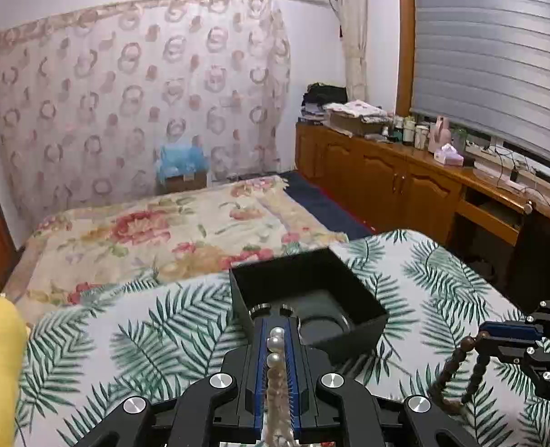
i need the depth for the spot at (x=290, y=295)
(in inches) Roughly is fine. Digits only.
13

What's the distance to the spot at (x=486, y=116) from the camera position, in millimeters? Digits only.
1252

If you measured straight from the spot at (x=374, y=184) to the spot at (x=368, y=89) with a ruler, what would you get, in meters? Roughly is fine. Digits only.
0.92

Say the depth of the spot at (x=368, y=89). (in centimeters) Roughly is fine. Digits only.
199

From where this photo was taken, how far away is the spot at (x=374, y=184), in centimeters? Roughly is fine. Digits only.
166

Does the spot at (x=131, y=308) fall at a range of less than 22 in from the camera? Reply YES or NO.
YES

